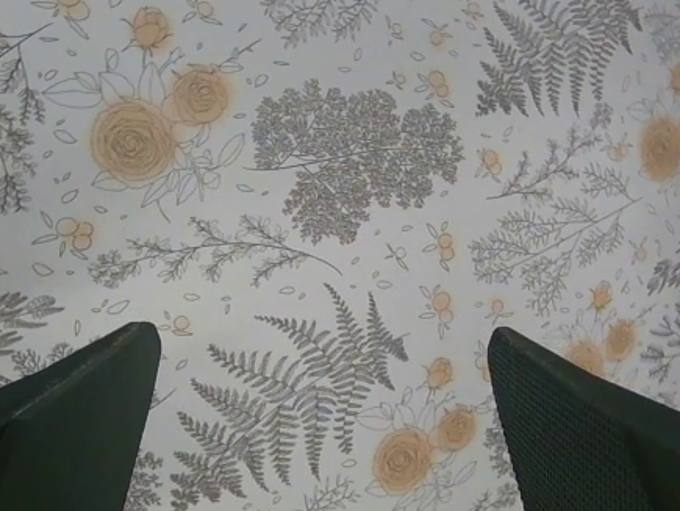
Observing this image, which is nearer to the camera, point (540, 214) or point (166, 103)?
point (166, 103)

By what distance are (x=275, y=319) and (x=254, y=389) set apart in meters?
0.039

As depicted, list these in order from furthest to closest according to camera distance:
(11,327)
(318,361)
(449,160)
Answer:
(449,160) > (318,361) > (11,327)

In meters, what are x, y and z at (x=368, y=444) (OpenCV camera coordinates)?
(0.016, 0.111, 0.358)

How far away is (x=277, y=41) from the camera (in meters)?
0.323

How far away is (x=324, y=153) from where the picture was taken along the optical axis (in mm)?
338

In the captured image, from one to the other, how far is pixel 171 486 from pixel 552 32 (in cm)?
35.8

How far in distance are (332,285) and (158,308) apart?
9.5 cm

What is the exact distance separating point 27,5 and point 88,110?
52 mm

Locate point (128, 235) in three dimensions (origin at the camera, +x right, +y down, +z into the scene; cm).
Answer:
(-10.3, -1.0, 29.7)

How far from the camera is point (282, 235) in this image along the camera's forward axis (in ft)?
1.082

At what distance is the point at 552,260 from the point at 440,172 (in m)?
0.105

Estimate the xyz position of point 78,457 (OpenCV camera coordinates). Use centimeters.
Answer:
(-4.4, 3.4, 10.2)

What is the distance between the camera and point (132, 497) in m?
0.303

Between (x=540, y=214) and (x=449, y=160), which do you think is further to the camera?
(x=540, y=214)

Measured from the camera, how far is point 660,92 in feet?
1.459

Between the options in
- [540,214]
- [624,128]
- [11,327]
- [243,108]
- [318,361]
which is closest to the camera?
[11,327]

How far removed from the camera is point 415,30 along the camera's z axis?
0.358 m

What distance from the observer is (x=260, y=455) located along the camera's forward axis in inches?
13.02

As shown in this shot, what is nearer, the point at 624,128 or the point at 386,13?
the point at 386,13

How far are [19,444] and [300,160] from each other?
262mm

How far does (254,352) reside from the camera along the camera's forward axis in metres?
0.327

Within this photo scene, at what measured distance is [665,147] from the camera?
449mm
